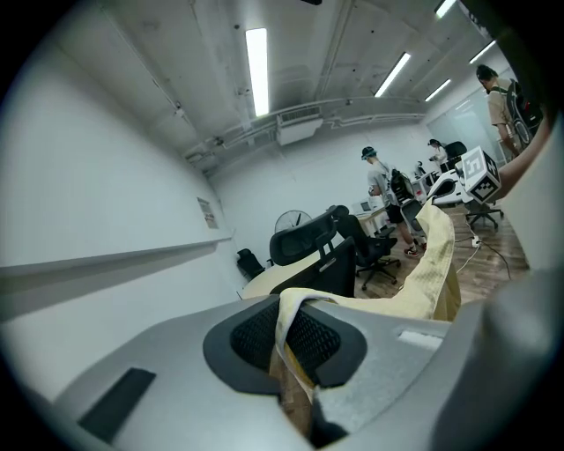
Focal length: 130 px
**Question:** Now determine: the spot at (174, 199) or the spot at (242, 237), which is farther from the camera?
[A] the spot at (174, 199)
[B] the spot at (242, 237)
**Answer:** B

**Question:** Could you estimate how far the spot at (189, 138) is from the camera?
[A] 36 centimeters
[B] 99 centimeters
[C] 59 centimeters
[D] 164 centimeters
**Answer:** D

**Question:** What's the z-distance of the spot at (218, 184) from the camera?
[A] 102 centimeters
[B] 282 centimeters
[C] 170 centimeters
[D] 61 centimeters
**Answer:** B

